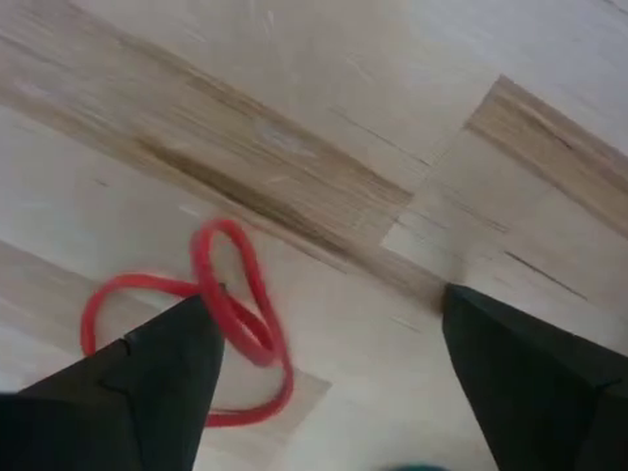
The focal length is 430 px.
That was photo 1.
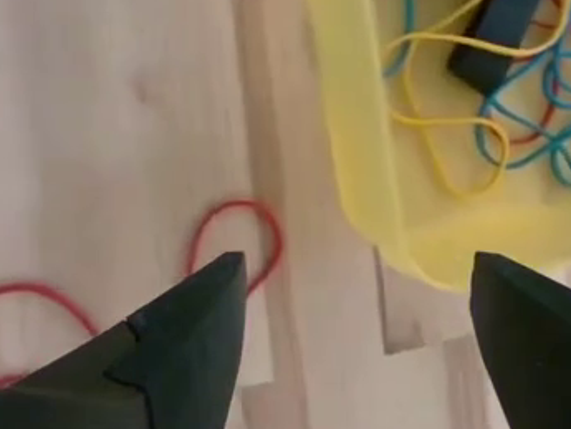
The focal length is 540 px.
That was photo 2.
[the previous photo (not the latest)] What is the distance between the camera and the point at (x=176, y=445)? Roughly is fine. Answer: 0.07 m
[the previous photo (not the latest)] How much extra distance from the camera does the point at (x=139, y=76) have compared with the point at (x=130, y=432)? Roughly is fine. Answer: 0.02 m
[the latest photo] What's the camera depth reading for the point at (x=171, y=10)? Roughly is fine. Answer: 0.19 m
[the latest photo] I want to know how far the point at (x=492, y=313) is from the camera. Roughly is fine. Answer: 0.09 m
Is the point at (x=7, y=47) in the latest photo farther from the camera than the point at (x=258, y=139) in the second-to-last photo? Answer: yes
